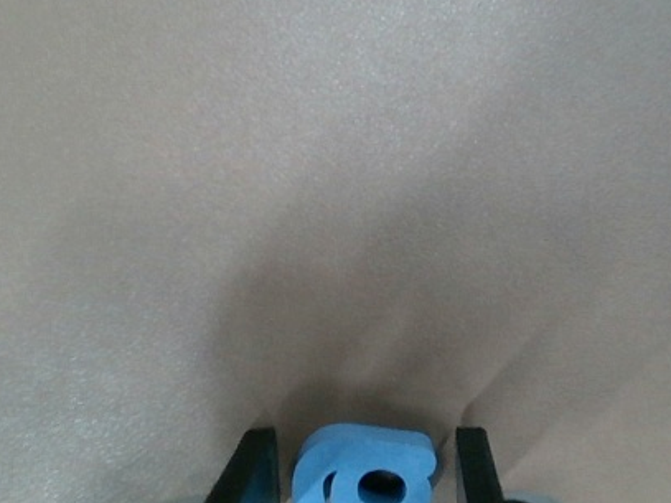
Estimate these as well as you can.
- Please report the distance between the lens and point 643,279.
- 14.8 cm.
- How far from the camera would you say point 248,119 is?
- 14.7 cm.
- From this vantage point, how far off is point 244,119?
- 14.7 cm.
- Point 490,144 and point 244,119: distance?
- 5.7 cm.
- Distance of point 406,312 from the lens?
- 15.2 cm.
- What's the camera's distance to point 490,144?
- 14.5 cm.
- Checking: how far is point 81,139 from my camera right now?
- 15.0 cm.
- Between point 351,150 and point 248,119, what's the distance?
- 2.5 cm.
